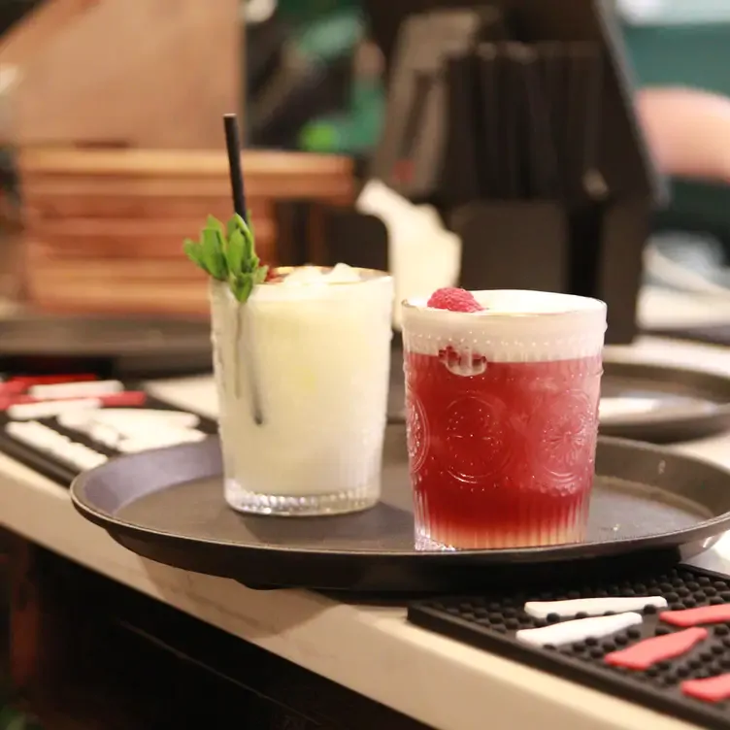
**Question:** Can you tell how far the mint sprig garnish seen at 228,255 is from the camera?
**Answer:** 76.0 cm.

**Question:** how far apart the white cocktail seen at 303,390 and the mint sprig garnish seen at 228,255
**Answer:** 6.5 cm.

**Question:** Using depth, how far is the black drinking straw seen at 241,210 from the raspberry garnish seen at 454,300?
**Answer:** 12.9 cm.

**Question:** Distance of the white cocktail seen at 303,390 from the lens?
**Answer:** 77.8 cm.

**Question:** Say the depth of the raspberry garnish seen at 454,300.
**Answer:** 70.5 cm.

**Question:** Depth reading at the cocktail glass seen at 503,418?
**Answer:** 69.0 cm.

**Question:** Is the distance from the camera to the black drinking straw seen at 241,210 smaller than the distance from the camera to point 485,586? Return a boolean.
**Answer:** False

